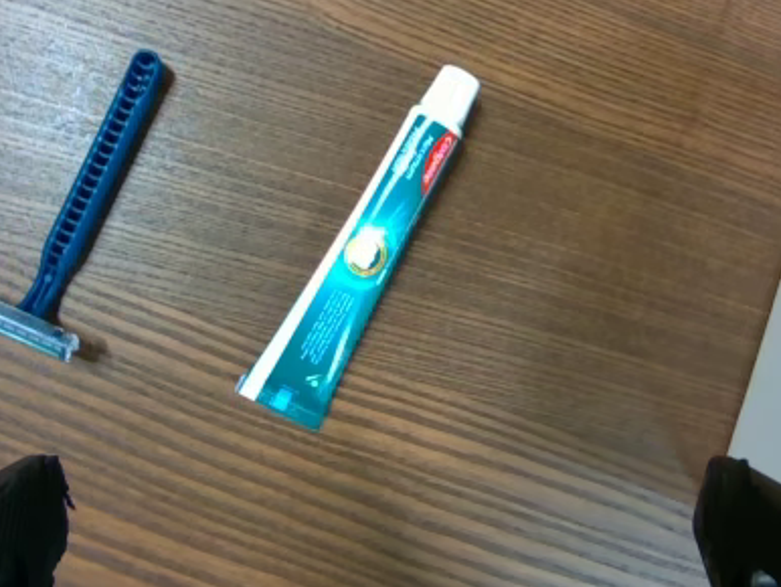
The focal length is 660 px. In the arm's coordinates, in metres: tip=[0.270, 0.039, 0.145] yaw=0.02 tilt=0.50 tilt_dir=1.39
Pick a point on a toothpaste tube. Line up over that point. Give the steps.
Toothpaste tube: pixel (292, 379)
Going straight down, the gripper lands at: (338, 358)
Gap right in the image ≈ -0.017 m
Gap up in the image ≈ -0.009 m
Image right, in the arm's axes = (cos(yaw), sin(yaw)) = (cos(0.02), sin(0.02)) = (1.000, 0.020)
Image up, in the arm's axes = (-sin(yaw), cos(yaw)) = (-0.020, 1.000)
Move = gap right * image right + gap up * image up = -0.017 * (1.000, 0.020) + (-0.009) * (-0.020, 1.000) = (-0.017, -0.009) m
Target = tip + move = (0.270, 0.039) + (-0.017, -0.009) = (0.253, 0.030) m
Distance to move = sqrt((-0.017)^2 + (-0.009)^2) = 0.019 m
Lined up before the move (within 0.02 m)? 0.019 < 0.02, so yes
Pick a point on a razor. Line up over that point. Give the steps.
Razor: pixel (23, 322)
Going straight down, the gripper lands at: (338, 358)
Gap right in the image ≈ -0.108 m
Gap up in the image ≈ 0.013 m
Image right, in the arm's axes = (cos(yaw), sin(yaw)) = (cos(0.02), sin(0.02)) = (1.000, 0.020)
Image up, in the arm's axes = (-sin(yaw), cos(yaw)) = (-0.020, 1.000)
Move = gap right * image right + gap up * image up = -0.108 * (1.000, 0.020) + 0.013 * (-0.020, 1.000) = (-0.108, 0.011) m
Target = tip + move = (0.270, 0.039) + (-0.108, 0.011) = (0.162, 0.050) m
Distance to move = sqrt((-0.108)^2 + 0.011^2) = 0.109 m
Lined up before the move (within 0.02 m)? 0.109 >= 0.02, so no
